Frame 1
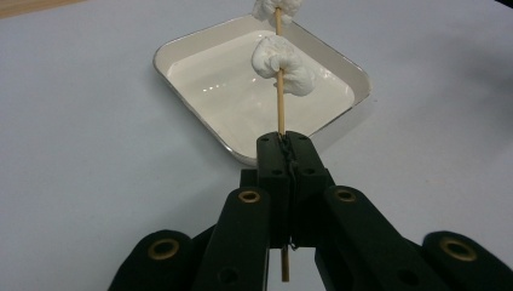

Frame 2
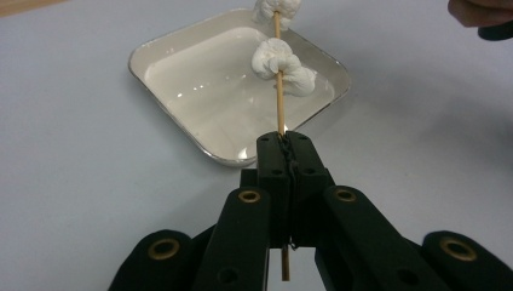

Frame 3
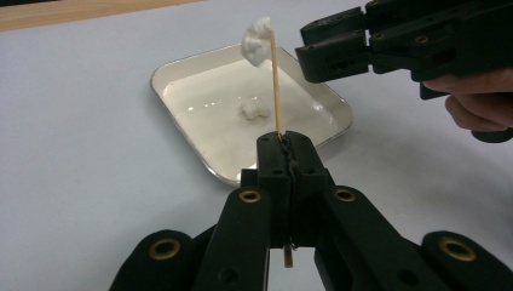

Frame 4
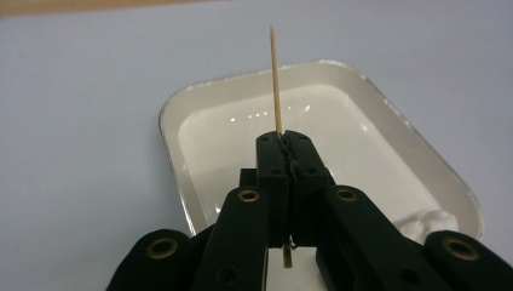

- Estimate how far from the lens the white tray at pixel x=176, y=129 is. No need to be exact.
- 7 inches
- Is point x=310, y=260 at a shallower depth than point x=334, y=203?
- no
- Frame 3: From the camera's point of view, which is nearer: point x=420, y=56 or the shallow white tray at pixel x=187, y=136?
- point x=420, y=56
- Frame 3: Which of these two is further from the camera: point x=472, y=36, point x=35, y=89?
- point x=35, y=89
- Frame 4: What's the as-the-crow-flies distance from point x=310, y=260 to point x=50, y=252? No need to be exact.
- 5 inches
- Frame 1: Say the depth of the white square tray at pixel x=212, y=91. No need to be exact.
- 9 inches
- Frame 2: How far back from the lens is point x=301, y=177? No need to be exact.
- 3 inches
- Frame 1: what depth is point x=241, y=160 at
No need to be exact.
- 7 inches
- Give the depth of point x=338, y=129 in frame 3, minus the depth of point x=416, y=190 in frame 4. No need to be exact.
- 3 inches
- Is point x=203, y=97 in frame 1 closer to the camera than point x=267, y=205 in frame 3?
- no
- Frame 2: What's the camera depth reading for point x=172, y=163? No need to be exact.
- 7 inches
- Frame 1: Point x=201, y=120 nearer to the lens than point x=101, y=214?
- no
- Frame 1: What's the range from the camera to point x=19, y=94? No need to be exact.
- 8 inches
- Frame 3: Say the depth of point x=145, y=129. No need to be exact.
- 9 inches
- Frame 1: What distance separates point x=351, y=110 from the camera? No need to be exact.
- 9 inches
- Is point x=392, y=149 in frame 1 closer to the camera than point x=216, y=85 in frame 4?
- no
